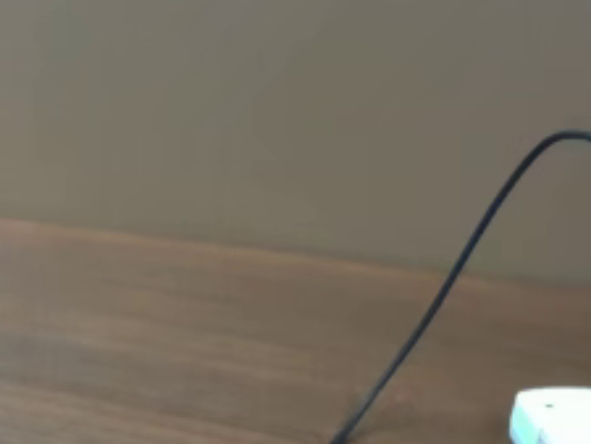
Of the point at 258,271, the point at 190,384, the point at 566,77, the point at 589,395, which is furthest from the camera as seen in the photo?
the point at 258,271

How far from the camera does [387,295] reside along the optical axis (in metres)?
0.592

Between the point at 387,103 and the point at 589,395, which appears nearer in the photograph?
the point at 589,395

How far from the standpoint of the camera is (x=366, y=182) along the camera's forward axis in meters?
0.622

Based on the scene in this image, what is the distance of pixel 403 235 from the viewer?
24.81 inches

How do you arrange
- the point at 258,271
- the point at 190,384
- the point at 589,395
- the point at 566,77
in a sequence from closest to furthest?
the point at 589,395 → the point at 190,384 → the point at 566,77 → the point at 258,271

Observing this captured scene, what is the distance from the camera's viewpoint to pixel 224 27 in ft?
1.976

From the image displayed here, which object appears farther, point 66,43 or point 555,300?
point 66,43

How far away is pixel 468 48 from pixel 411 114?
55 millimetres

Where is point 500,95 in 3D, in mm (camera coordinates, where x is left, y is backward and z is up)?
(-128, -582, 80)

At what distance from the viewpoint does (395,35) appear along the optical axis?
581 millimetres

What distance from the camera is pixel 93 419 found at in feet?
1.433

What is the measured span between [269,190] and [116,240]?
128mm

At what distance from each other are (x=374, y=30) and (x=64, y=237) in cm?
28.5

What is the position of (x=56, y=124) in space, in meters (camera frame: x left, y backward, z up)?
(0.190, -0.659, 0.077)

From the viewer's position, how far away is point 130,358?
0.497 m

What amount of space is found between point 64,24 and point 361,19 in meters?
0.220

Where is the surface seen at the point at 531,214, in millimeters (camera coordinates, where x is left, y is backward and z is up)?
(-155, -606, 4)

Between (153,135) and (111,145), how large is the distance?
0.121 ft

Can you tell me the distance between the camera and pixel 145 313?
552 mm

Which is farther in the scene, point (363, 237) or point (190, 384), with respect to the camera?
point (363, 237)

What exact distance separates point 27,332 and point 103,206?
17.6 cm

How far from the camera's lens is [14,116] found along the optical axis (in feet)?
2.183
